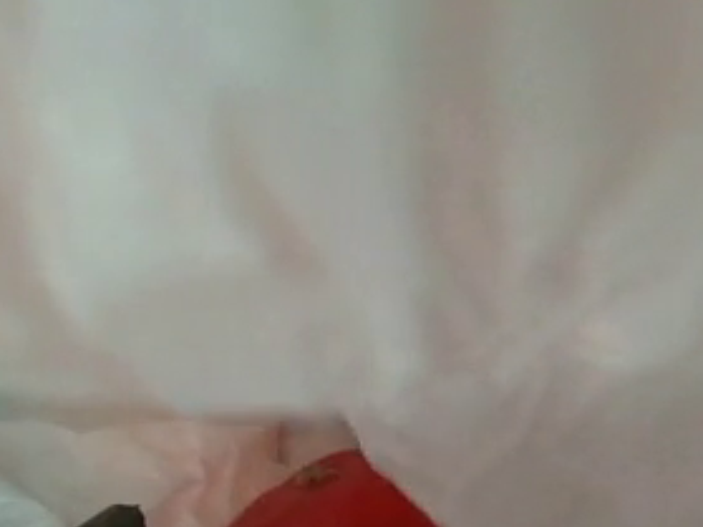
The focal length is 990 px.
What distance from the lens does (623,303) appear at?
15.4 cm

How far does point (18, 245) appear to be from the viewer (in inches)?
6.95

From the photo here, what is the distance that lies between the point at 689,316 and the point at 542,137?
3.7 cm

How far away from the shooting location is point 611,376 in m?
0.154

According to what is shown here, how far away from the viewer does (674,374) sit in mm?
151

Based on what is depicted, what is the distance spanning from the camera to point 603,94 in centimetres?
15.7

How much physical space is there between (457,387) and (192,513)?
0.176 ft

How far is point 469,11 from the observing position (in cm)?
16.1

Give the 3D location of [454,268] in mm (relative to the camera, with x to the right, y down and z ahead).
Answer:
(17, 1, 161)

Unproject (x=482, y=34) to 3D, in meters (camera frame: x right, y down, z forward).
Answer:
(0.021, -0.036, 0.161)

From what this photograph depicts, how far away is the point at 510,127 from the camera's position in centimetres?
16.2

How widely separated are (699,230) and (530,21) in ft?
0.137

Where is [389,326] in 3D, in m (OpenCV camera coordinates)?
(0.006, 0.011, 0.163)

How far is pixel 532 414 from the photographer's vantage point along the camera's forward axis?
154mm

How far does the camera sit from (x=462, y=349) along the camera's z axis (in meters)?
0.160

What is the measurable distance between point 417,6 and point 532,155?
3.0cm
